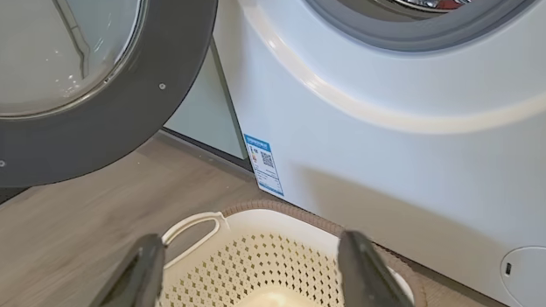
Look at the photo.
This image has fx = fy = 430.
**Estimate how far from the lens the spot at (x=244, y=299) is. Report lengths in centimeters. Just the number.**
61.5

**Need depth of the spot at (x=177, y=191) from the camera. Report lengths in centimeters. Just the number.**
92.9

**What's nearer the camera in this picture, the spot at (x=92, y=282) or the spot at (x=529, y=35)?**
spot at (x=529, y=35)

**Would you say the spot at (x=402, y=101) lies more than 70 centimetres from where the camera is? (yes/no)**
No.

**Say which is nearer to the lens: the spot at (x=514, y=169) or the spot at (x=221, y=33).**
spot at (x=514, y=169)

